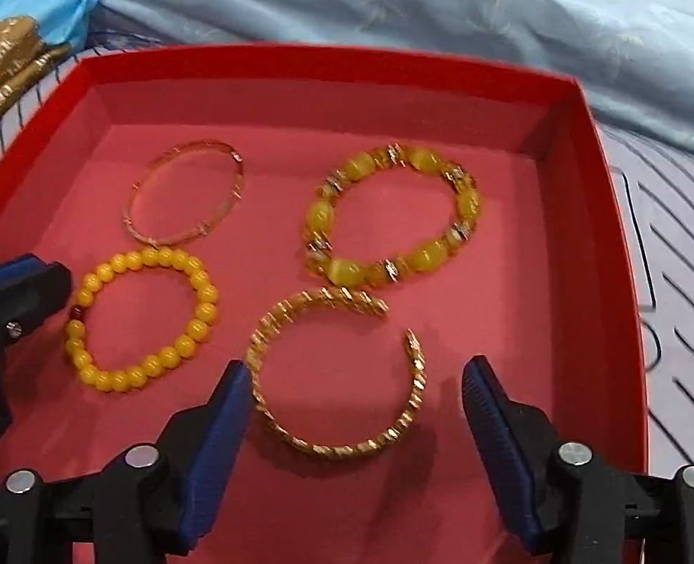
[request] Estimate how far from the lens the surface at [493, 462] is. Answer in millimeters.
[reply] 87mm
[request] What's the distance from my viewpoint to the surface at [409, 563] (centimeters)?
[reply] 11.2cm
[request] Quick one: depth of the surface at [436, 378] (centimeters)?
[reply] 14.1cm
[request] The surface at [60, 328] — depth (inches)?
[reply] 6.1in
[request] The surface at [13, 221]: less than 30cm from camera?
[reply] yes
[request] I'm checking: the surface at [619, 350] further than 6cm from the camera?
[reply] yes
